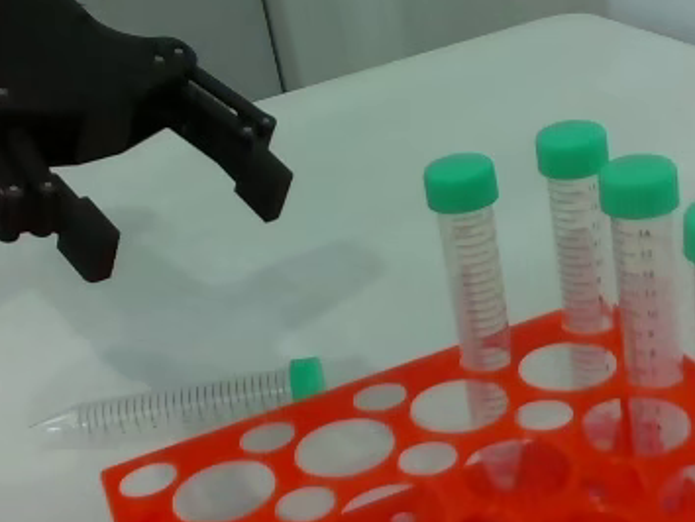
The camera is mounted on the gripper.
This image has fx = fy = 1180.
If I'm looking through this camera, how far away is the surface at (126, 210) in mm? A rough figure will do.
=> 709
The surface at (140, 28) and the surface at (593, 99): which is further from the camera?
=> surface at (140, 28)
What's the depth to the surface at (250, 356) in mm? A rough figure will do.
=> 539
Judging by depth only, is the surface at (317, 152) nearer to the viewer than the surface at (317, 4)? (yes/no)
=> Yes
